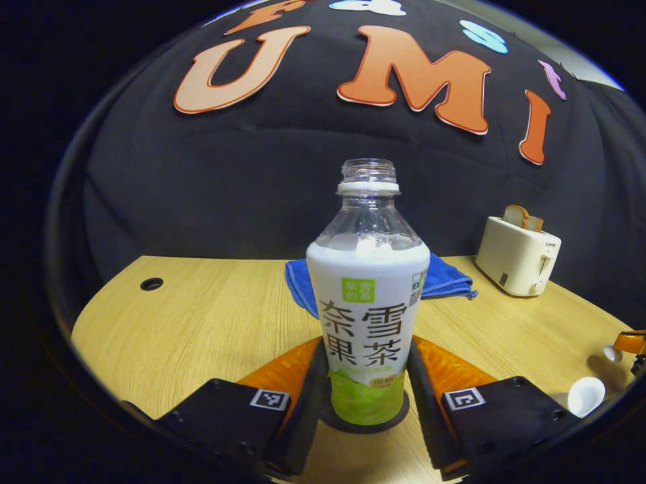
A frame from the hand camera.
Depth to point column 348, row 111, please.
Approximately 0.368 m.
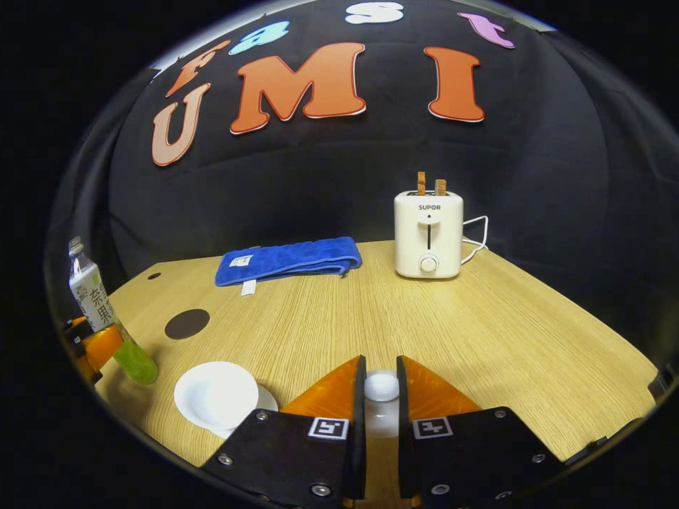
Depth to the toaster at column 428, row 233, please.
Approximately 0.364 m.
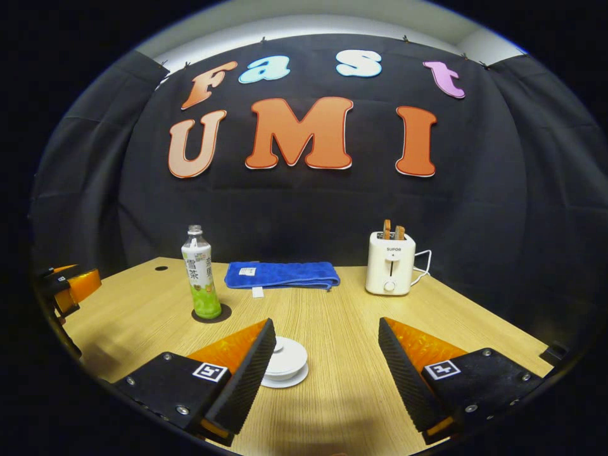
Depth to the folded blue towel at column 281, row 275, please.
Approximately 0.606 m.
